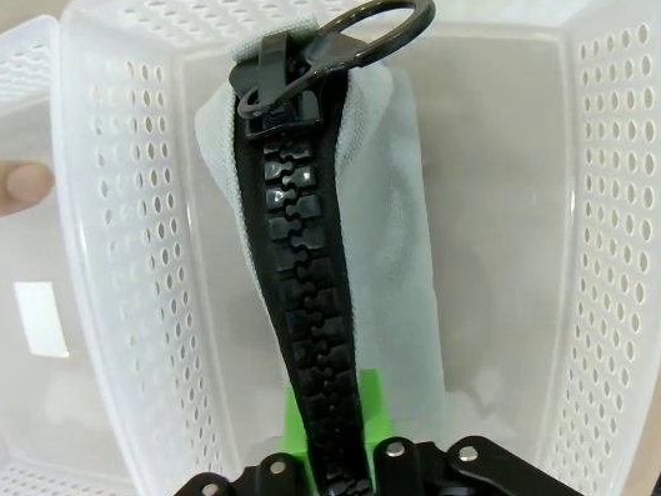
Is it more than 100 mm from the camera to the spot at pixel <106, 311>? Yes.
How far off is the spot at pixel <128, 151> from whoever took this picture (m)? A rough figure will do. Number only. 0.17
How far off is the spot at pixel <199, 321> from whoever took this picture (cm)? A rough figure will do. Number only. 23
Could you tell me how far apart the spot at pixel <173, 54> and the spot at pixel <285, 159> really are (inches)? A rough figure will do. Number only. 5
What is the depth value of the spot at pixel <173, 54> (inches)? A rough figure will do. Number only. 8
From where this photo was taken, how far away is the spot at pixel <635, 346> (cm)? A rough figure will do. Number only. 15
